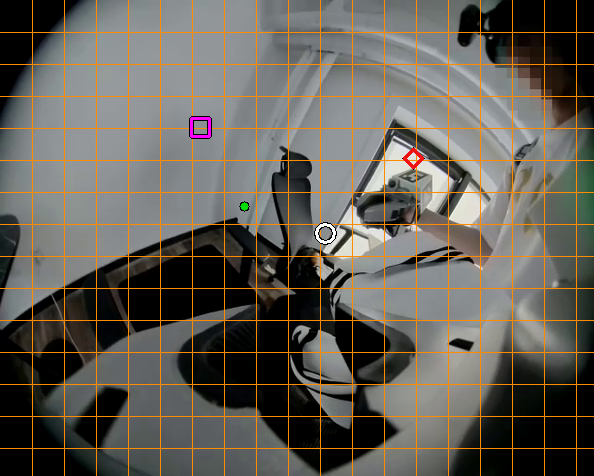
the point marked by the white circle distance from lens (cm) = 135.9
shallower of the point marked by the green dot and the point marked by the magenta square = point marked by the magenta square
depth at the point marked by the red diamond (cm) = 110.6
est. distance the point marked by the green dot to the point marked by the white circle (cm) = 87.2
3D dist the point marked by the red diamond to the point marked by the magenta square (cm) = 198.4
